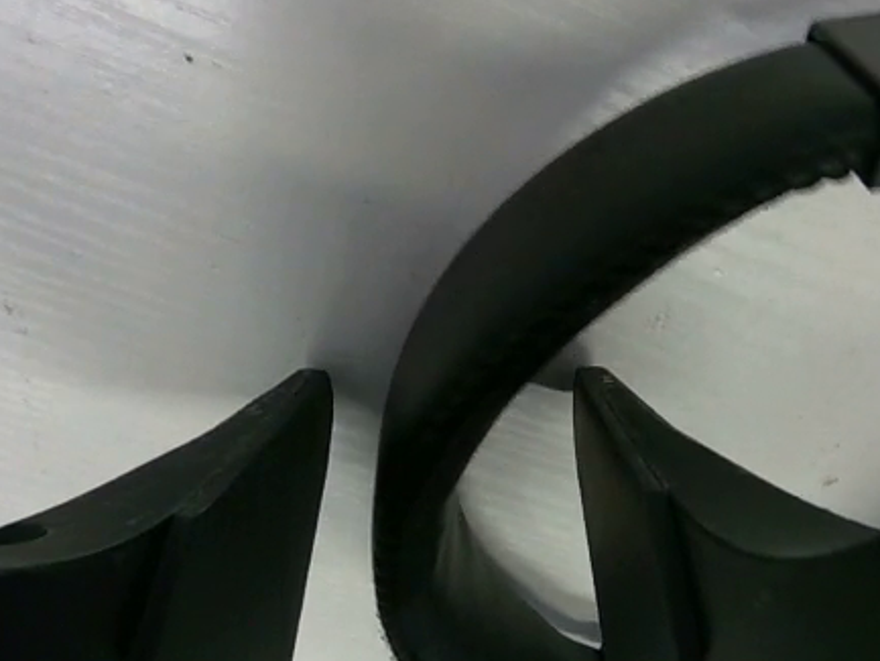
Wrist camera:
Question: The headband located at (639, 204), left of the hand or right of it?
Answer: right

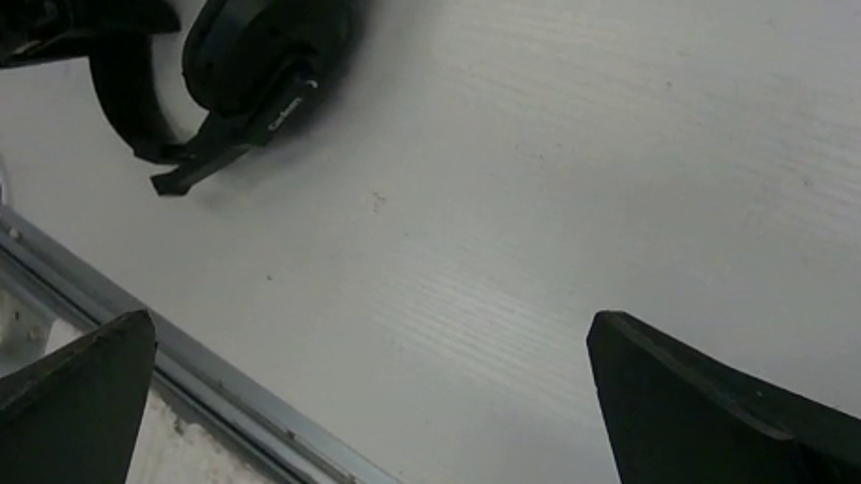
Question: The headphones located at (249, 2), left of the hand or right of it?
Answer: left

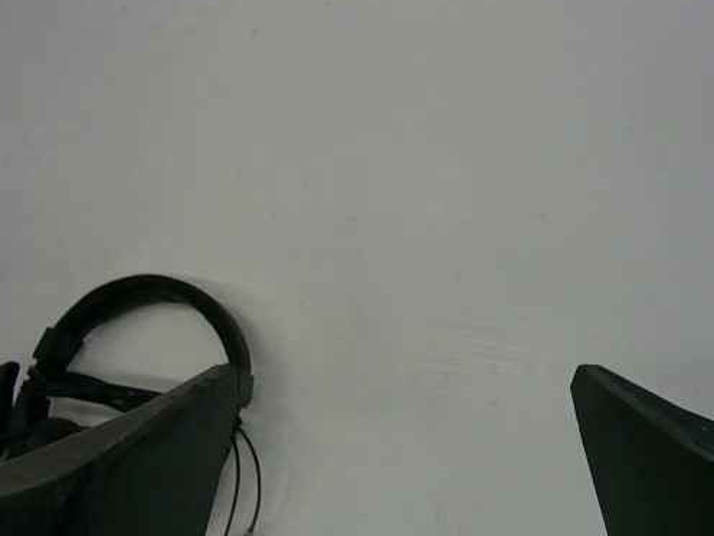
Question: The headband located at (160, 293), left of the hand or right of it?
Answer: left

